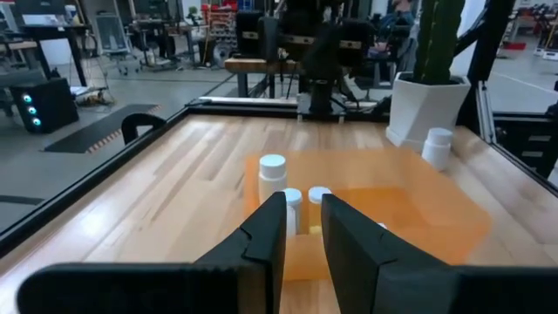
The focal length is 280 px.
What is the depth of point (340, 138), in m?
0.648
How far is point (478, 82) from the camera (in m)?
0.652
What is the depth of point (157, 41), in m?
4.564
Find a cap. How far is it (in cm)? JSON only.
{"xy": [272, 161], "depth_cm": 38.2}
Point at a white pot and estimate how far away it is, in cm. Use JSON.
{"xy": [425, 104], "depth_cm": 51.8}
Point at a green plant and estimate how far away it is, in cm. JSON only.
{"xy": [440, 16], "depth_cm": 47.8}
